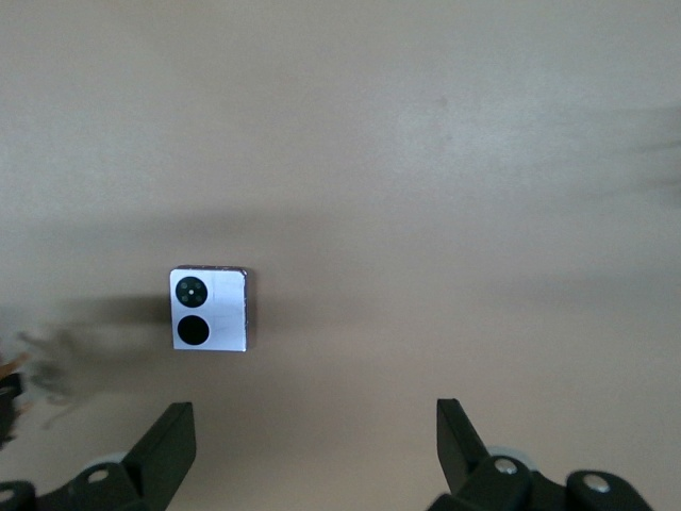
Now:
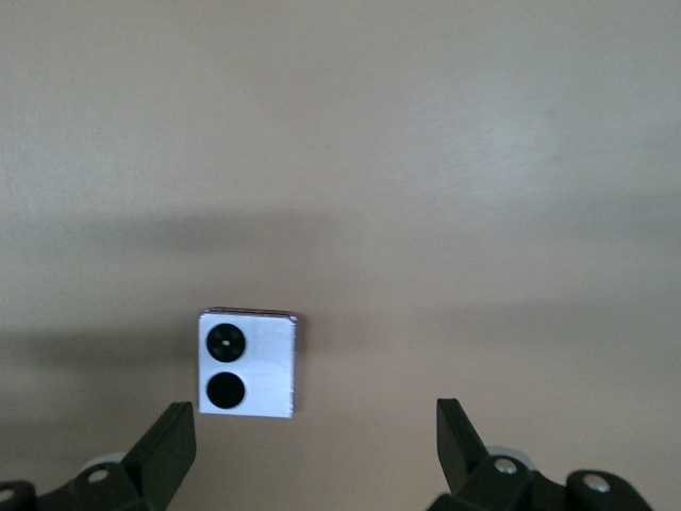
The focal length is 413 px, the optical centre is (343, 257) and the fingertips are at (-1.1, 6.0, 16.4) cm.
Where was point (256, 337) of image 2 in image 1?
[215, 287]
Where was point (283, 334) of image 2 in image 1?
[236, 284]
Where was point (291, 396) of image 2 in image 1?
[244, 333]
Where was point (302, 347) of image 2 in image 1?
[254, 295]
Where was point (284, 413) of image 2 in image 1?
[240, 347]
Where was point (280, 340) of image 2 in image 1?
[234, 288]
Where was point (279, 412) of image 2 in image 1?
[235, 347]
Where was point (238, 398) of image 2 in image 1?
[204, 336]
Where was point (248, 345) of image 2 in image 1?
[209, 293]
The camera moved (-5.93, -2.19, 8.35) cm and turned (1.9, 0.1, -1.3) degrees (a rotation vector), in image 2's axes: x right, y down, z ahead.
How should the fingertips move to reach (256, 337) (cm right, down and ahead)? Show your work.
Same point in image 1: (215, 287)
Lens distortion: small
Without the rotation = (215, 287) rotated by (-1.9, -0.1, 1.3) degrees = (213, 298)
Parallax in x = 213 - 256 = -43 px
Pixels from centre = 213 - 343 = -130 px
Depth = (focal length * move right - pixels from centre * move ahead) / parallax = (413 * (-5.93) - (-130) * 8.35) / (-43) = (-2449.09 - (-1085.5)) / (-43) = -1363.59 / (-43) = 31.7 cm
Right of the camera = (x - centre x) * depth / focal length = (256 - 343) * 31.7 / 413 = -6.7 cm
Down from the camera = (y - centre y) * depth / focal length = (337 - 257) * 31.7 / 413 = 6.1 cm
Offset = (right, down, depth) - fingertips = (-6.7, 6.1, 31.7) - (-1.1, 6.0, 16.4) = (-5.6, 0.1, 15.3) cm
Is that point where the fingertips would close? no
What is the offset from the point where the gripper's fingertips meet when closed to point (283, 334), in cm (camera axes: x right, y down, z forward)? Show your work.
Same point in image 1: (236, 284)
Lens distortion: small
Without the rotation = (236, 284) rotated by (-1.9, -0.1, 1.3) degrees = (234, 295)
Parallax in x = 234 - 283 = -49 px
Pixels from centre = 234 - 343 = -109 px
Depth = (focal length * move right - pixels from centre * move ahead) / parallax = (413 * (-5.93) - (-109) * 8.35) / (-49) = (-2449.09 - (-910.15)) / (-49) = -1538.94 / (-49) = 31.4 cm
Right of the camera = (x - centre x) * depth / focal length = (283 - 343) * 31.4 / 413 = -4.6 cm
Down from the camera = (y - centre y) * depth / focal length = (334 - 257) * 31.4 / 413 = 5.9 cm
Offset = (right, down, depth) - fingertips = (-4.6, 5.9, 31.4) - (-1.1, 6.0, 16.4) = (-3.5, -0.1, 15.0) cm
Is that point where the fingertips would close? no
